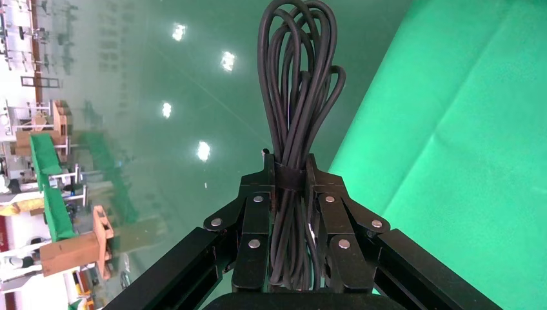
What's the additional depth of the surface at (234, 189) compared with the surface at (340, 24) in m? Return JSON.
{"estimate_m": 0.282}

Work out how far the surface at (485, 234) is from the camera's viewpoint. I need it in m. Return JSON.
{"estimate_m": 0.361}

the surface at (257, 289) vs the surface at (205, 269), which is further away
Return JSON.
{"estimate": "surface at (205, 269)"}

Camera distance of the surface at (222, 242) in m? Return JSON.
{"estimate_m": 0.104}

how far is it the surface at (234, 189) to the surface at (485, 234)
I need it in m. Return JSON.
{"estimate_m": 0.522}

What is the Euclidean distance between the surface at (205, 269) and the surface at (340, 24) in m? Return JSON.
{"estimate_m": 0.445}

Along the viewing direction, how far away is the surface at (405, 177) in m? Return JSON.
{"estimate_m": 0.416}

